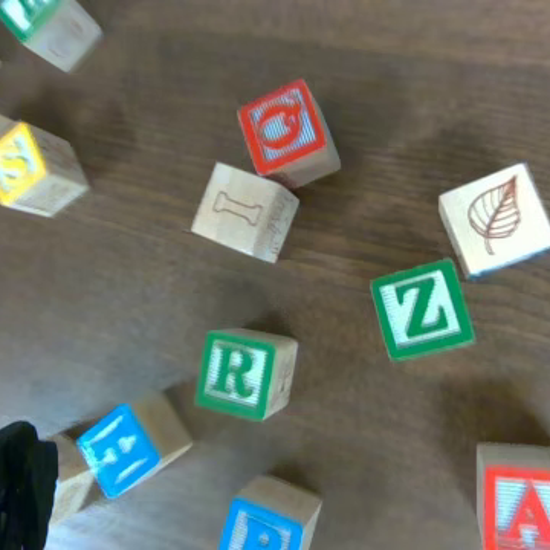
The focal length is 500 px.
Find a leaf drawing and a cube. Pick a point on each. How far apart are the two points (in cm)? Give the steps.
Leaf drawing: at (497, 219), depth ≈ 17.0 cm
Cube: at (521, 506), depth ≈ 16.2 cm
Gap in the image plane ≈ 9.5 cm
Depth gap = 17.0 - 16.2 = 0.8 cm
Total distance = √(gap in the image plane² + depth gap²) = √(9.5² + 0.8²) = 9.5 cm
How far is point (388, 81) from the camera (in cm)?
21.6
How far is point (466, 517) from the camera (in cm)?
19.5
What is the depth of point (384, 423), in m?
0.206
